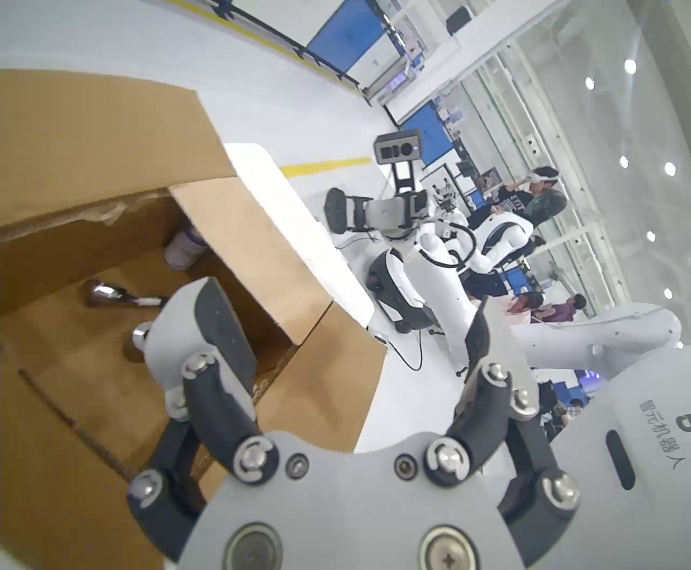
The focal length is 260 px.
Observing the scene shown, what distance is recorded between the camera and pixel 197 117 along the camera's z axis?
0.32 metres

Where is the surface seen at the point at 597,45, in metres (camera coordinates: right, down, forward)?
(4.618, -4.548, 4.133)

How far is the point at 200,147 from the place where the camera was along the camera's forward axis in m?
0.31

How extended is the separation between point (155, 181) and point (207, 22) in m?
2.82

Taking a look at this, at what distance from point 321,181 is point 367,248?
764 millimetres

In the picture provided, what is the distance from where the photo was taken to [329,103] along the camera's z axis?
3.41 meters

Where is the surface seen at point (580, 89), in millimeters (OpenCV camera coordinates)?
(4751, -4107, 4889)

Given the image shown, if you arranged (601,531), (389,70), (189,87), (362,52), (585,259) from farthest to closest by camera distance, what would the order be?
(585,259), (389,70), (362,52), (189,87), (601,531)

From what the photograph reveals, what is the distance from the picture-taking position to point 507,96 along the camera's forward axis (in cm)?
541.9

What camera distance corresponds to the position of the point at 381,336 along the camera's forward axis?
1921 mm

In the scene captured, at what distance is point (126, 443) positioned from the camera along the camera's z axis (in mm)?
271

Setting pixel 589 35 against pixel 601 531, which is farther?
pixel 589 35

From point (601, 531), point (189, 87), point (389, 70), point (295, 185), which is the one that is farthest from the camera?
point (389, 70)

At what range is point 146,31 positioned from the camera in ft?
4.61

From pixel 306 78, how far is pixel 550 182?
303.4 cm

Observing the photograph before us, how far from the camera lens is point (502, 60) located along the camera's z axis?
5111mm

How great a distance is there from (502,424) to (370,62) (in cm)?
576.1

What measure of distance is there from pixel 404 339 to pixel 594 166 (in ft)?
21.44

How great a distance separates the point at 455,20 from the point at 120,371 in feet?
23.44

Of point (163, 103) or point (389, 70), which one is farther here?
point (389, 70)

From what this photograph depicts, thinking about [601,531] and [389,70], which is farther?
[389,70]

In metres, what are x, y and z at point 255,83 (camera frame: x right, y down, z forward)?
(-0.852, -1.743, 2.147)

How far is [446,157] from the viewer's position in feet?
19.50
